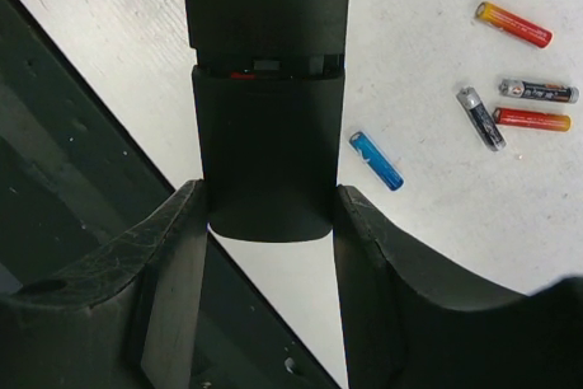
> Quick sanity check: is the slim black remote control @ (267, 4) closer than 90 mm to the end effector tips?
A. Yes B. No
A. Yes
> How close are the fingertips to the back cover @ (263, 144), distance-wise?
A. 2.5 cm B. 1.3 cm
A. 2.5 cm
